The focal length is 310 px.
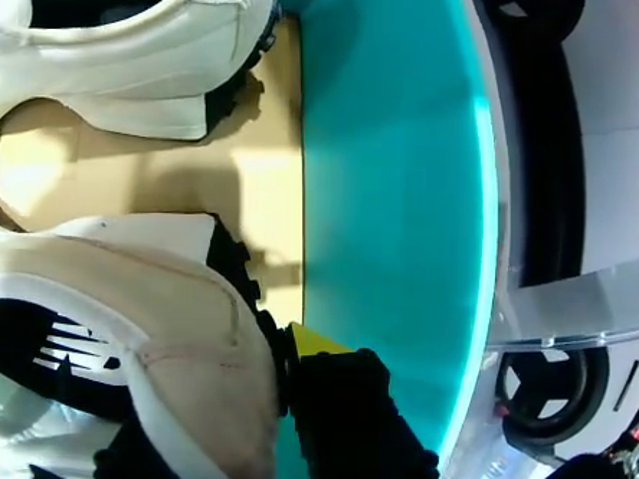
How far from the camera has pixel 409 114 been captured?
0.11 meters

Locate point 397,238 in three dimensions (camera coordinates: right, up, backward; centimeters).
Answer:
(3.1, 0.0, -11.8)

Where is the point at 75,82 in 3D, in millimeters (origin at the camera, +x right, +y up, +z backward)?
(-93, 60, -78)

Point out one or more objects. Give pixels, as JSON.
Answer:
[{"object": "shoe", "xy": [102, 330]}]

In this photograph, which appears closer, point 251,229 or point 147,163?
point 147,163

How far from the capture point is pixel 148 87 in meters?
0.10

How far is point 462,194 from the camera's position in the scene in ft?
0.29

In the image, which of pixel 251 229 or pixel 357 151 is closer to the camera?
pixel 357 151

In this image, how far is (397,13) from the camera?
99 mm

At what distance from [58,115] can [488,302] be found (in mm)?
233

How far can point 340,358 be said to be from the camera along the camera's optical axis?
3.60 inches

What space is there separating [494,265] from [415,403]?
0.06m

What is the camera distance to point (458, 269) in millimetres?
90

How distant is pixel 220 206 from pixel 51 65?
125 mm

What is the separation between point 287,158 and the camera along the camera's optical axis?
0.626 ft

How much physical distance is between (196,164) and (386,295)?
0.13m

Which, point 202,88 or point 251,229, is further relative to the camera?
point 251,229

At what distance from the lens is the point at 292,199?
195 mm
